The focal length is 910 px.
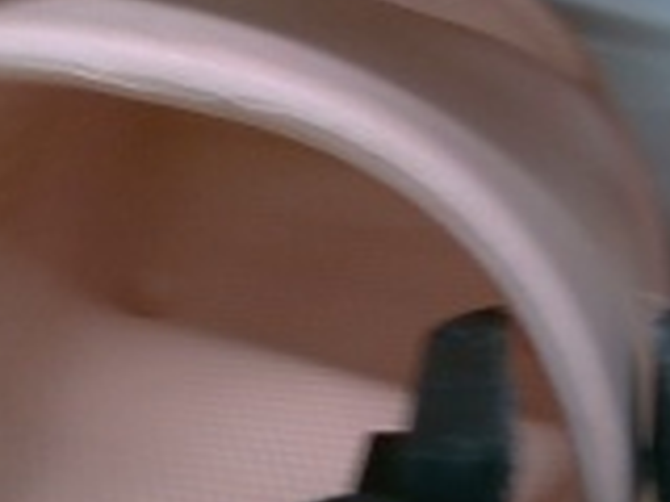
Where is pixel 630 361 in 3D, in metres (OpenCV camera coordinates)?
(0.031, 0.012, 0.092)

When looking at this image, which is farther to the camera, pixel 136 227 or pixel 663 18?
pixel 663 18

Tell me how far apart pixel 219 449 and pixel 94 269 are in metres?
0.040

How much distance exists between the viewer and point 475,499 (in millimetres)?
71

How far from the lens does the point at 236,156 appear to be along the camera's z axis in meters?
0.172

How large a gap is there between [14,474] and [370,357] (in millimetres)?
59

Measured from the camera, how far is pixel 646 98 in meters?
0.224

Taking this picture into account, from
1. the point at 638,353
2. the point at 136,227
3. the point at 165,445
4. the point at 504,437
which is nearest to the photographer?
the point at 504,437

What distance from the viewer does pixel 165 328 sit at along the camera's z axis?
172 millimetres

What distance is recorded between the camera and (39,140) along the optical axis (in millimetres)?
138

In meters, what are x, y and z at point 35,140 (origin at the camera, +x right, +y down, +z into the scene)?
(-0.040, -0.015, 0.138)

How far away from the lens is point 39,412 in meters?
0.151

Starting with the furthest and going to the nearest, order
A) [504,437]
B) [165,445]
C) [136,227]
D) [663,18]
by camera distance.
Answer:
[663,18] > [136,227] > [165,445] > [504,437]

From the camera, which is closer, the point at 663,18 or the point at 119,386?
the point at 119,386

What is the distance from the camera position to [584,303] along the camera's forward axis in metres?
0.087

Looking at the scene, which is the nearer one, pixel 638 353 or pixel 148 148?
pixel 638 353

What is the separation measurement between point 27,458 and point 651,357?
3.88 inches

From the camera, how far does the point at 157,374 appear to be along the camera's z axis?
0.165 meters

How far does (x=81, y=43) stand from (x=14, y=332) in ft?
0.212

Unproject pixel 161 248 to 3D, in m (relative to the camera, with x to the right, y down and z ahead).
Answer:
(-0.030, 0.000, 0.175)

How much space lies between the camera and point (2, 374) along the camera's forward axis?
14.5cm

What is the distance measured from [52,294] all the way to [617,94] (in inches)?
5.68

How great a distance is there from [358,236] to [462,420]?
0.097 metres
